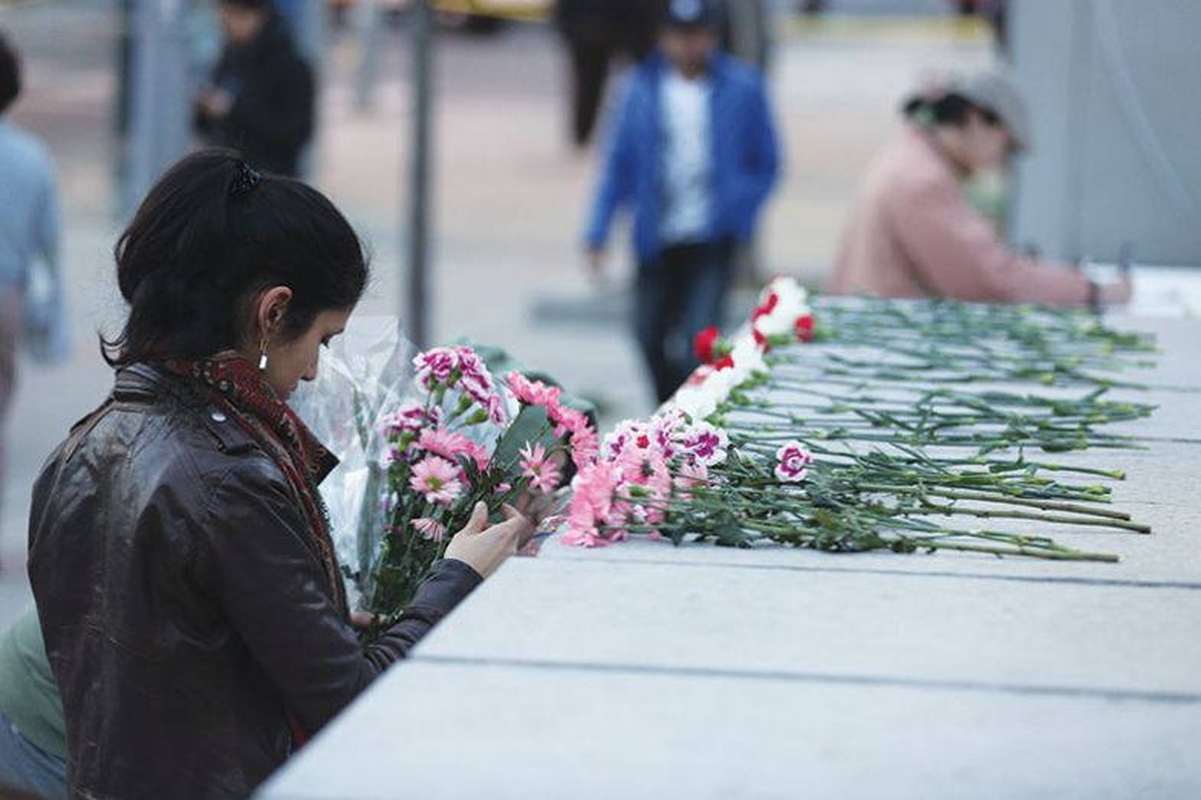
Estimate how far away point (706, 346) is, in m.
6.527
